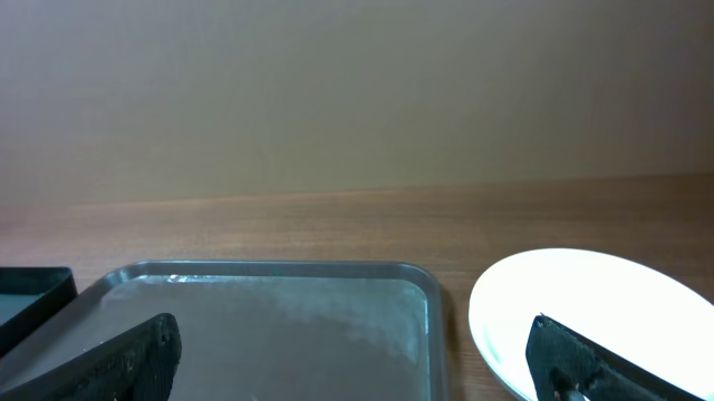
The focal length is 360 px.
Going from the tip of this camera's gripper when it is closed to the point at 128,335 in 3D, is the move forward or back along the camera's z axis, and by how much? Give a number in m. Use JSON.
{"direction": "back", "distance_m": 0.019}

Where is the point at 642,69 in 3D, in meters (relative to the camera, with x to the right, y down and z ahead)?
(0.406, -0.183, 0.505)

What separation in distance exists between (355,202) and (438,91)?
216 millimetres

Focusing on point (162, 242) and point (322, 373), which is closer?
point (322, 373)

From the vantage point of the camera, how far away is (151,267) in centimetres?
45.8

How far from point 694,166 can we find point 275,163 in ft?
2.200

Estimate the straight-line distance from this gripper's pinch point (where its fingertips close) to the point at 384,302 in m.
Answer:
0.284

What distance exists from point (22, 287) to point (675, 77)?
0.908 meters

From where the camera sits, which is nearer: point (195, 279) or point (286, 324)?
point (286, 324)

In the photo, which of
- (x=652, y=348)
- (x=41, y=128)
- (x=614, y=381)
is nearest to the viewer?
(x=614, y=381)

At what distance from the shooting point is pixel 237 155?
64.2 centimetres

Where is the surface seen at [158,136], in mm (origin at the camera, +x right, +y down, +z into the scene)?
(-348, -112, 643)

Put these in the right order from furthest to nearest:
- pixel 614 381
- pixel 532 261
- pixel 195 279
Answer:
pixel 195 279
pixel 532 261
pixel 614 381

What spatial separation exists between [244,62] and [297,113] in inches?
4.36

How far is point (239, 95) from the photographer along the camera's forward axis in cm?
59.2

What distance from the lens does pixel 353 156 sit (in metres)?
0.616

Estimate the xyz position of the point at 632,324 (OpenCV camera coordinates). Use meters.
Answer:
(0.230, 0.104, 0.296)

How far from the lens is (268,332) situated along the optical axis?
0.348 m

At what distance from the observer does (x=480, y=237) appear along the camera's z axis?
18.06 inches

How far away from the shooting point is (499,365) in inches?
10.52

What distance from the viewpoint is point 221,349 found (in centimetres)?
33.5

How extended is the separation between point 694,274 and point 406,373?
12.32 inches

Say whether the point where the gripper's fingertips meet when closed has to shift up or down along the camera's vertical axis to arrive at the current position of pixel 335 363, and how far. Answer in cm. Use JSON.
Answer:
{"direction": "down", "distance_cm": 10.6}

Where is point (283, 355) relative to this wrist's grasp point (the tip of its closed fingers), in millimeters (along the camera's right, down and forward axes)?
(-62, 105, 226)

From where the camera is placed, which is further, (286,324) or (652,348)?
(286,324)

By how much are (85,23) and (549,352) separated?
0.744 metres

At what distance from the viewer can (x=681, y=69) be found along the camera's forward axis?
1.640 ft
